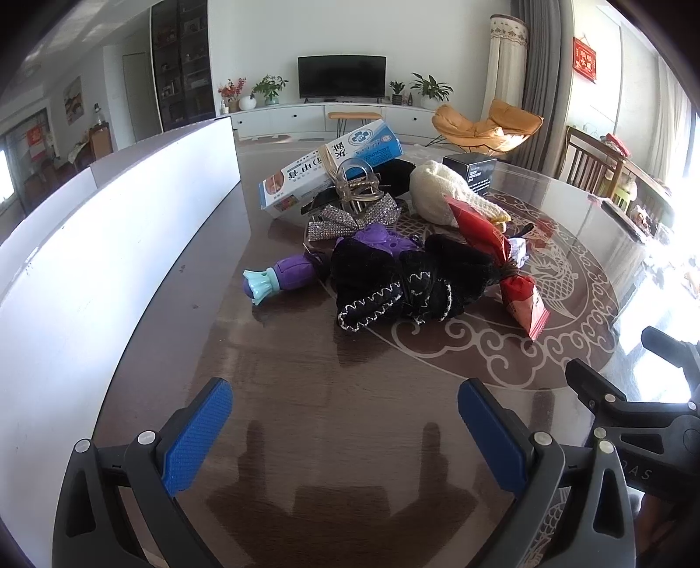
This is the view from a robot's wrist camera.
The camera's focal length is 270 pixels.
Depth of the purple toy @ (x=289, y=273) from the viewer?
16.7 centimeters
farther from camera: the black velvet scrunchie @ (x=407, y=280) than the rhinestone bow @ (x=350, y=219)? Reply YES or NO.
NO
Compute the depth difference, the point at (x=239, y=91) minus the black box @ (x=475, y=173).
184.9 centimeters
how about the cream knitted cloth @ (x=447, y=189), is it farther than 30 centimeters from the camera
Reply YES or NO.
NO
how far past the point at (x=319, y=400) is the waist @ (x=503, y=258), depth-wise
2.8 centimeters
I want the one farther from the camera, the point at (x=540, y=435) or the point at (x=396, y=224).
the point at (x=396, y=224)
